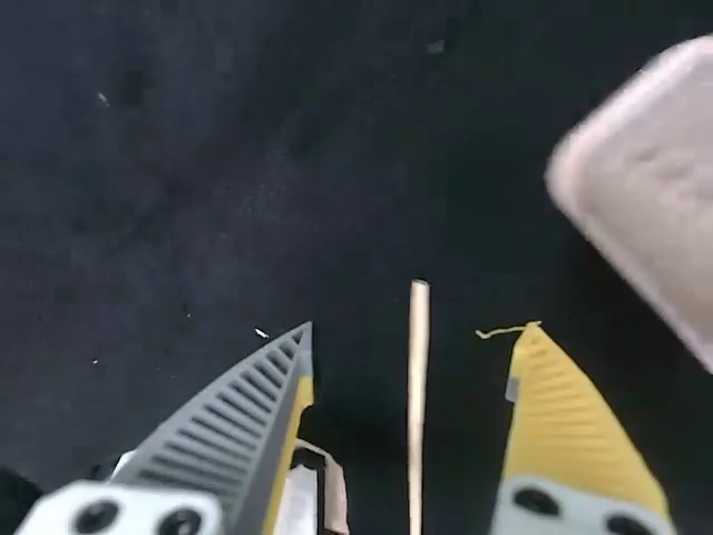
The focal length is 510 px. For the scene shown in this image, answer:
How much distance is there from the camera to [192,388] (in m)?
0.229

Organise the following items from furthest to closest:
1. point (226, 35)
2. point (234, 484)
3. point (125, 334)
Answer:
point (125, 334), point (226, 35), point (234, 484)

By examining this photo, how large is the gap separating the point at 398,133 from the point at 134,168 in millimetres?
96

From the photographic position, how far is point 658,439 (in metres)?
0.236

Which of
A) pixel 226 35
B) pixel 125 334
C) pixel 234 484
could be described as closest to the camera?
pixel 234 484

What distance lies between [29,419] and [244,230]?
0.487 ft

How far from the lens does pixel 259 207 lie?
0.190m

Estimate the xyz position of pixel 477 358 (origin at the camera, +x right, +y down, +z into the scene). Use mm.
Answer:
(57, 42, 218)

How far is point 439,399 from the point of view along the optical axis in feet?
0.751

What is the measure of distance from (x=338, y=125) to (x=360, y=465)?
165 mm

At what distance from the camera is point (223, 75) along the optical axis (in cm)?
17.0

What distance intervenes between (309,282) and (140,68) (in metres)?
0.096

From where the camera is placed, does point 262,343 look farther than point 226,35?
Yes

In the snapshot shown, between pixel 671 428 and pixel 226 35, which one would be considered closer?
pixel 226 35

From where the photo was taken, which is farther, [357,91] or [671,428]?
[671,428]

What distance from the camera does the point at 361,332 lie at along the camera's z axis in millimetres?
213

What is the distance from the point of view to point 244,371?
0.108 meters

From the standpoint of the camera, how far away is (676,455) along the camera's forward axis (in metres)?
0.240

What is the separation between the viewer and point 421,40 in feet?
0.538

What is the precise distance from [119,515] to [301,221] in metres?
0.132

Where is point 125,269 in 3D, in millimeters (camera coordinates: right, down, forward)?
(-88, 3, 203)

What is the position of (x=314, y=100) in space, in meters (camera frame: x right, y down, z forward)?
(-0.010, -0.055, 0.173)

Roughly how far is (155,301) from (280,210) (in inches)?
2.65
